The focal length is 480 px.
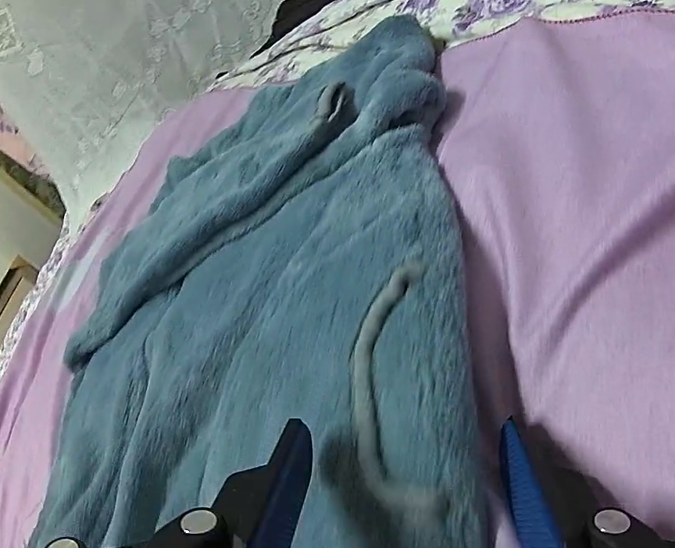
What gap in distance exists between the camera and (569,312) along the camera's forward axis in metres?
0.112

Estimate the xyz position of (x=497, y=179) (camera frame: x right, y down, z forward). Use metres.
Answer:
(0.056, -0.034, 0.164)

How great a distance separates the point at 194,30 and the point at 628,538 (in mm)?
942

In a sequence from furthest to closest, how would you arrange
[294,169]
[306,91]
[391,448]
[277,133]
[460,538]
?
1. [306,91]
2. [277,133]
3. [294,169]
4. [391,448]
5. [460,538]

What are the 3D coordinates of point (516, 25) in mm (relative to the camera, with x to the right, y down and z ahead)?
(93, -139, 228)

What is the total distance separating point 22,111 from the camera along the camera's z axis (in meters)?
1.080

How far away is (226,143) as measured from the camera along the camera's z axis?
1.413ft

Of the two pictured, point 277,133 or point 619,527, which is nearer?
point 619,527

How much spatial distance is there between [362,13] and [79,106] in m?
0.894

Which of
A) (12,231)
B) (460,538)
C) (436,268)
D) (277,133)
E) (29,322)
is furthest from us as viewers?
(12,231)

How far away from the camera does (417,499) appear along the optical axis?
10.2 cm

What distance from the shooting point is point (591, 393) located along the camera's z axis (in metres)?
0.096

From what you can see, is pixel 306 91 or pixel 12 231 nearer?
pixel 306 91

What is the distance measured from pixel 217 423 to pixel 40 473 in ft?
0.966

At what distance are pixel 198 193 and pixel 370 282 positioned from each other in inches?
8.18

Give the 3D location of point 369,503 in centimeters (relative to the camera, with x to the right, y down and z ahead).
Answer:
(0.7, 5.6, 10.9)

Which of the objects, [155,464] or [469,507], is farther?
[155,464]

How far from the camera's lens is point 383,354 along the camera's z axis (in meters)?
0.135

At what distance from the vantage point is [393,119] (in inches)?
8.89

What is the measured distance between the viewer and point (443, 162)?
0.200 m

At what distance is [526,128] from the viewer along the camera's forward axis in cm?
17.1

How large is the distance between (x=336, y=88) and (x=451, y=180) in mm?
123

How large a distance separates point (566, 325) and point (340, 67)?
0.267m
